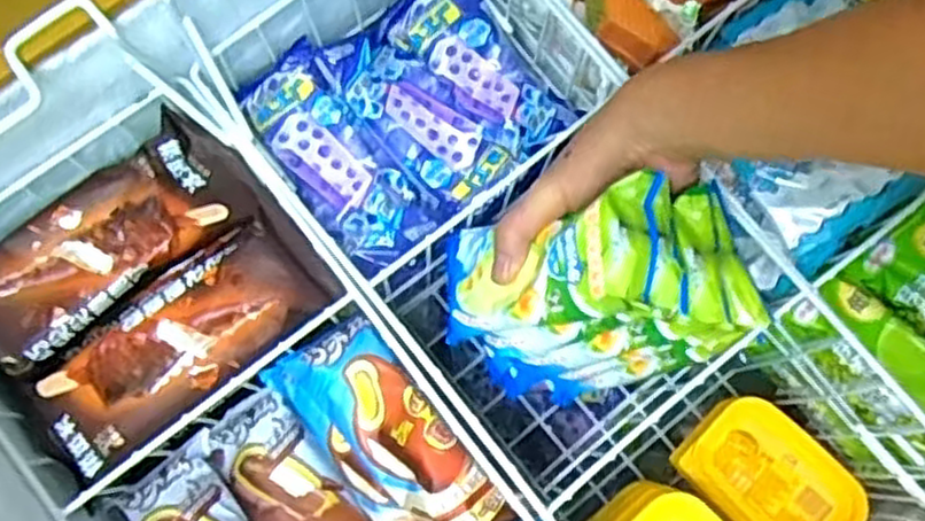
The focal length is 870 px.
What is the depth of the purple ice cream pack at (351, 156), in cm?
60.3
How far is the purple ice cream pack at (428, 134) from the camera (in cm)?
62.2
